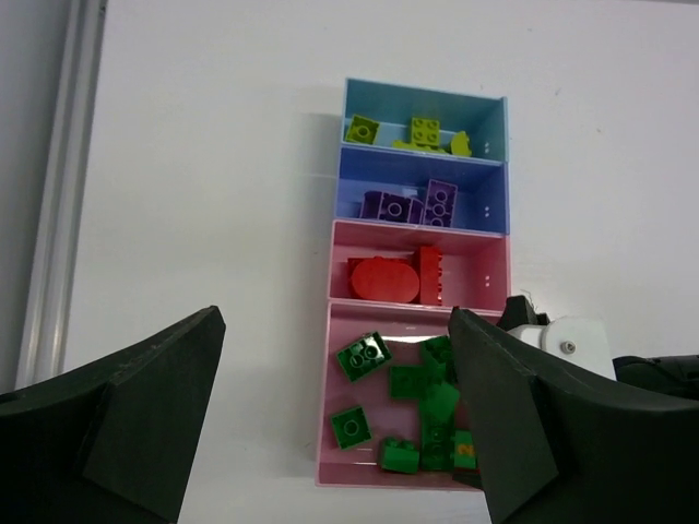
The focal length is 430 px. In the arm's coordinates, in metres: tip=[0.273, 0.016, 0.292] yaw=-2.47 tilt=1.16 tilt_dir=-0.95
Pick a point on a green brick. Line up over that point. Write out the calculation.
Green brick: pixel (351, 426)
Where the gripper would land: (316, 362)
Gap right in the picture ≈ 0.032 m
Gap up in the picture ≈ -0.058 m
Picture right, in the arm's axes = (cos(yaw), sin(yaw)) = (cos(-2.47), sin(-2.47)) = (-0.783, -0.622)
Picture up, in the arm's axes = (-sin(yaw), cos(yaw)) = (0.622, -0.783)
Move = gap right * picture right + gap up * picture up = 0.032 * (-0.783, -0.622) + (-0.058) * (0.622, -0.783) = (-0.061, 0.026) m
New position = tip + move = (0.273, 0.016) + (-0.061, 0.026) = (0.212, 0.042) m
Length of the move = sqrt((-0.061)^2 + 0.026^2) = 0.066 m
Already lined up (within 0.02 m)? 0.066 >= 0.02, so no
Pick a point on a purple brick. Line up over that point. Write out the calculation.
Purple brick: pixel (440, 202)
Where the gripper would land: (316, 362)
Gap right in the picture ≈ 0.127 m
Gap up in the picture ≈ 0.163 m
Picture right, in the arm's axes = (cos(yaw), sin(yaw)) = (cos(-2.47), sin(-2.47)) = (-0.783, -0.622)
Picture up, in the arm's axes = (-sin(yaw), cos(yaw)) = (0.622, -0.783)
Move = gap right * picture right + gap up * picture up = 0.127 * (-0.783, -0.622) + 0.163 * (0.622, -0.783) = (0.002, -0.207) m
New position = tip + move = (0.273, 0.016) + (0.002, -0.207) = (0.275, -0.191) m
Length of the move = sqrt(0.002^2 + (-0.207)^2) = 0.207 m
Already lined up (within 0.02 m)? 0.207 >= 0.02, so no
